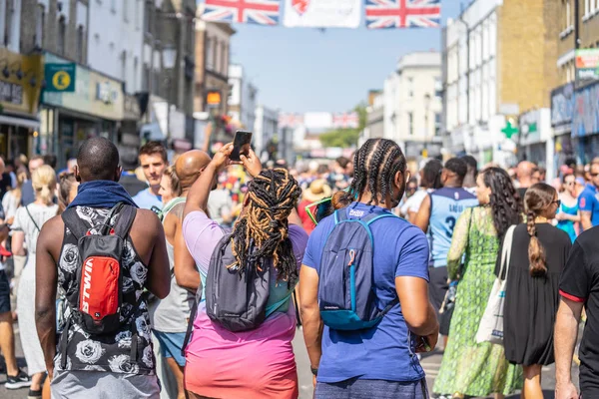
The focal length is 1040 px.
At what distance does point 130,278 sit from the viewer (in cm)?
443

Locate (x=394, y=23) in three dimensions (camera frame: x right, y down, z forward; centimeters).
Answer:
(181, -334, 1977)

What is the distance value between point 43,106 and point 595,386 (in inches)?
871

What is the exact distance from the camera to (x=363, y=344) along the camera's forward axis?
4.01m

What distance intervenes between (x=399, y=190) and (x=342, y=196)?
5.31 ft

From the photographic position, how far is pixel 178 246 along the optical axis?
5254 mm

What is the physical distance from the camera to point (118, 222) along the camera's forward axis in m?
4.43

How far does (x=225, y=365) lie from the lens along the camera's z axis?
450 centimetres

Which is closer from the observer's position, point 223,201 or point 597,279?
point 597,279

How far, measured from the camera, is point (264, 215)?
451cm

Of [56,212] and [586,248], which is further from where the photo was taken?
[56,212]

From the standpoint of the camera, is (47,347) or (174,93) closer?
(47,347)

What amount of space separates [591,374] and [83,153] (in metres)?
2.34

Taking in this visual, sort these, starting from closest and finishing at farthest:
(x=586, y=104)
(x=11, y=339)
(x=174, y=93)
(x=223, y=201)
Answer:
1. (x=11, y=339)
2. (x=223, y=201)
3. (x=586, y=104)
4. (x=174, y=93)

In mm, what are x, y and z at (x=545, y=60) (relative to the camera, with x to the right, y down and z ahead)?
(9824, -5560, 41594)

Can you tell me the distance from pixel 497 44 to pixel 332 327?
4584cm

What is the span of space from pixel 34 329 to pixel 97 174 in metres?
3.72

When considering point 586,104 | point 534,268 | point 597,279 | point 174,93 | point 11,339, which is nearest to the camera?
point 597,279

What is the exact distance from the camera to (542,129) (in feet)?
126

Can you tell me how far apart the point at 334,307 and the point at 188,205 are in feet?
4.10

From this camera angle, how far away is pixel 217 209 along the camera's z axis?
42.4 ft

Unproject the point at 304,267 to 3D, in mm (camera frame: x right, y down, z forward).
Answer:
(22, 277, 4227)

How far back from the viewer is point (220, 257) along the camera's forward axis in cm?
452
